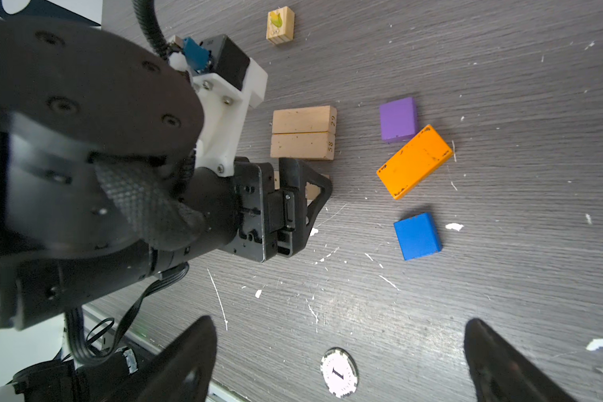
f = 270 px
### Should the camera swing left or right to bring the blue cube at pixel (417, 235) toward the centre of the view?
Right

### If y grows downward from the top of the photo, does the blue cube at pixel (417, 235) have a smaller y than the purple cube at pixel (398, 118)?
No

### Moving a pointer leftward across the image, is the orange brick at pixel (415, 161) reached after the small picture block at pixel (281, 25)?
No

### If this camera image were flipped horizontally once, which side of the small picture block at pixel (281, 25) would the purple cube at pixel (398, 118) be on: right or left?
Left

